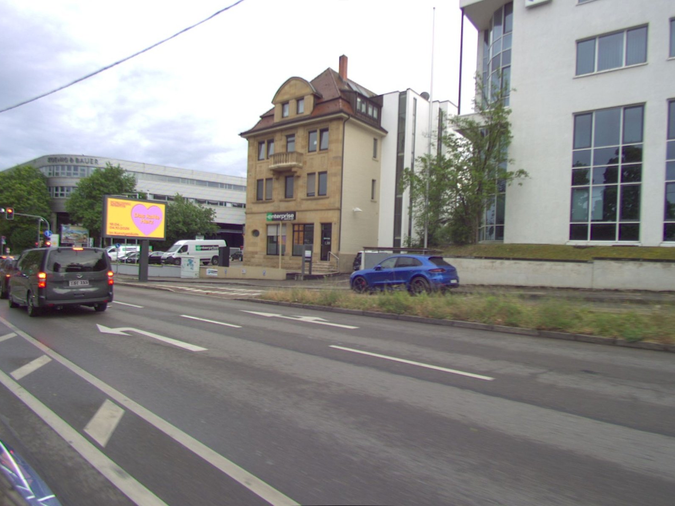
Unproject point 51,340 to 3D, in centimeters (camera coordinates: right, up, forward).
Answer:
(-553, -165, 827)

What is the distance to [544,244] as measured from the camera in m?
20.4

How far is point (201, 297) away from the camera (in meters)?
18.9

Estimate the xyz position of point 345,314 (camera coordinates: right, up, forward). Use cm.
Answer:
(24, -170, 1193)

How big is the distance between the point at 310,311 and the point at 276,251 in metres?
21.0

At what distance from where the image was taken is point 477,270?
18.9m

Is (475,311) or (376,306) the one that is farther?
(376,306)

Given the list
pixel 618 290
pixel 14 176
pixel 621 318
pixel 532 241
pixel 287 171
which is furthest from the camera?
pixel 14 176

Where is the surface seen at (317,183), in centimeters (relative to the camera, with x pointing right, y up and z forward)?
(-145, 497, 3089)

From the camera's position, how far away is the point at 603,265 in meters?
15.6

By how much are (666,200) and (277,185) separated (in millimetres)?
24637

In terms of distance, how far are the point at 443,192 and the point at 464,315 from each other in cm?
1185

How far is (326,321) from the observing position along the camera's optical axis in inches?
428

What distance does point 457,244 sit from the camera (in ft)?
88.0

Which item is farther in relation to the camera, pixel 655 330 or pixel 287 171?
pixel 287 171

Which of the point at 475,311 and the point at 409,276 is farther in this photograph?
the point at 409,276

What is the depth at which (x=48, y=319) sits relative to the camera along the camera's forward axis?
37.7 ft

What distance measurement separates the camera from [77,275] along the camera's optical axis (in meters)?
11.6

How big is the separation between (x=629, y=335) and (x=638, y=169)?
569 inches

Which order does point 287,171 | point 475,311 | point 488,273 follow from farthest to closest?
point 287,171, point 488,273, point 475,311

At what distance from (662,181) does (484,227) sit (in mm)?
8298

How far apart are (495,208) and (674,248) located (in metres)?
8.45

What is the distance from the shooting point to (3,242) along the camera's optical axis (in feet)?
223
